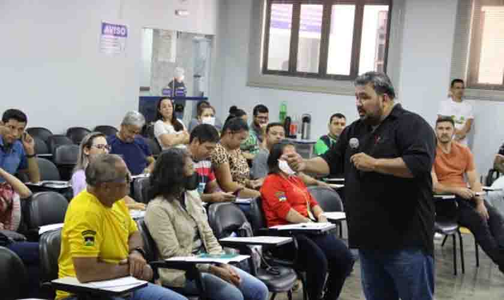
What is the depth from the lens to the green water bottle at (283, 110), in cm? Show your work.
Edge pixels: (284, 101), (282, 122)
Actual size across the line of sight ≈ 31.9 cm
Apparent size = √((284 − 282)² + (122 − 101)²) = 21 px
Focal length ≈ 740 px
Depth = focal length × actual size ÷ apparent size = 740 × 31.9 ÷ 21 = 1124.1 cm
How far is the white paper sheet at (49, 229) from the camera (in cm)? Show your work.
Edge pixels: (38, 231), (63, 223)
Actual size across the line of sight ≈ 14.4 cm
Apparent size = √((63 − 38)² + (231 − 223)²) = 26 px
Depth = focal length × actual size ÷ apparent size = 740 × 14.4 ÷ 26 = 409.8 cm
